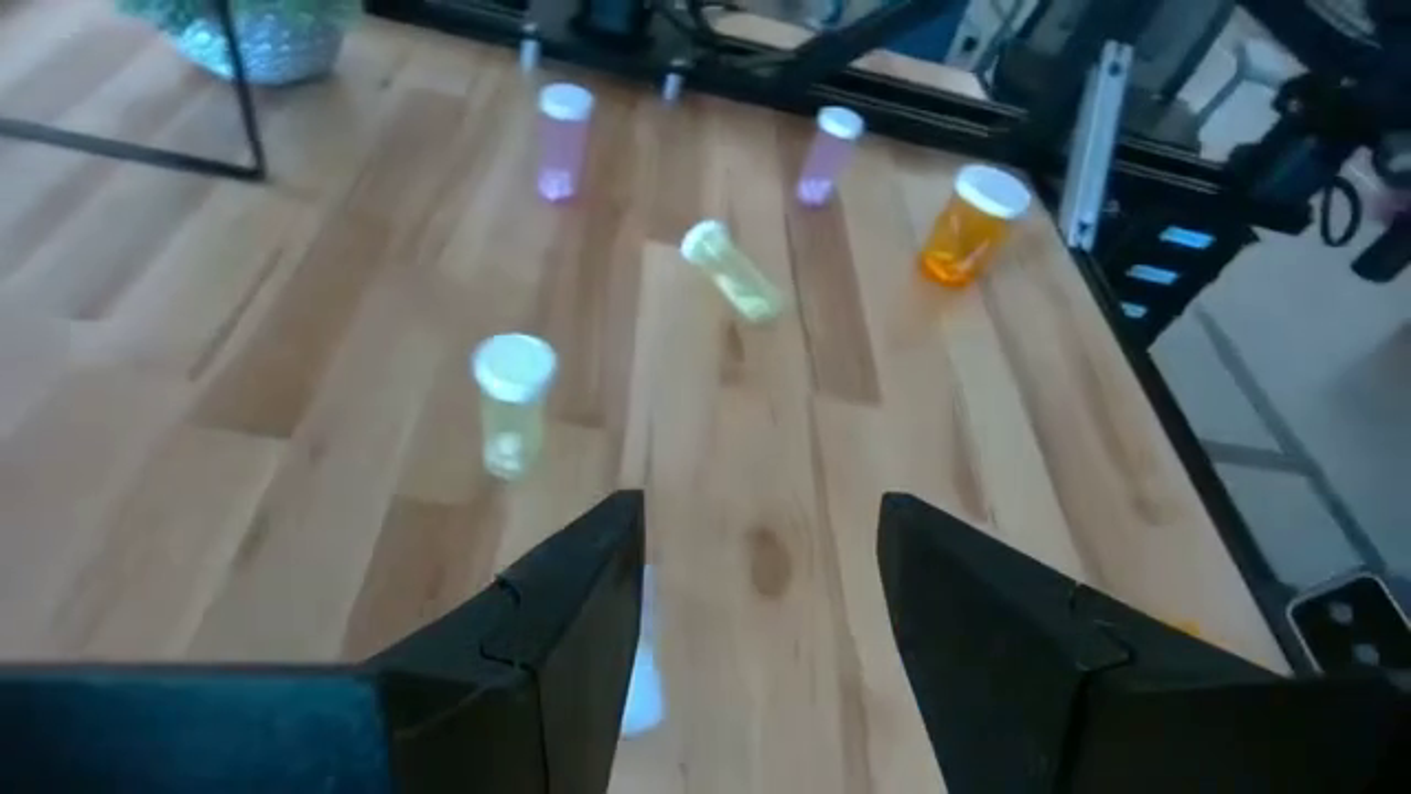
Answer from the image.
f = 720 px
Input: I want to know how far the orange bottle at x=986, y=206 is from the camera. No need to be exact.
Output: 42 centimeters
Input: How wide should I open the fingers to get around the orange bottle at x=986, y=206? No need to be exact.
Output: 4 centimeters
Input: If you measured the orange bottle at x=986, y=206 with a tape, what would you get along its longest side? No need to be exact.
Output: 7 centimeters
Input: Planning a pinch grasp on the white cap at x=512, y=360: how wide is it? No need to be exact.
Output: 3 centimeters
Input: How far is it from the white cap at x=512, y=360 over to the orange bottle at x=986, y=206? No need to be exact.
Output: 30 centimeters
Input: Distance of the white cap at x=512, y=360 from the lens? No need to be exact.
Output: 26 centimeters
